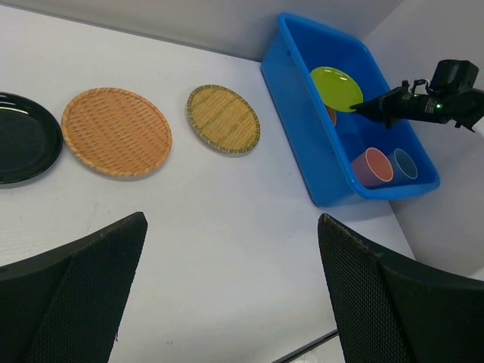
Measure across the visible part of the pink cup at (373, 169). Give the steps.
Real size: about 7.9 cm
Endpoints: (364, 152), (381, 184)
Size in the image = sqrt((381 - 364)^2 + (184 - 152)^2) = 36 px
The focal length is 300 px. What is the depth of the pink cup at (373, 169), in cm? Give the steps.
Depth = focal length * real size / size in the image = 300 * 7.9 / 36 = 65.8 cm
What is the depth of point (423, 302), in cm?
6.1
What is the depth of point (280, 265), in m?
0.58
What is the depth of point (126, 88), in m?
0.57
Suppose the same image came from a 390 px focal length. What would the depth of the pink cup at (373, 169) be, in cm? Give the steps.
Depth = focal length * real size / size in the image = 390 * 7.9 / 36 = 85.6 cm
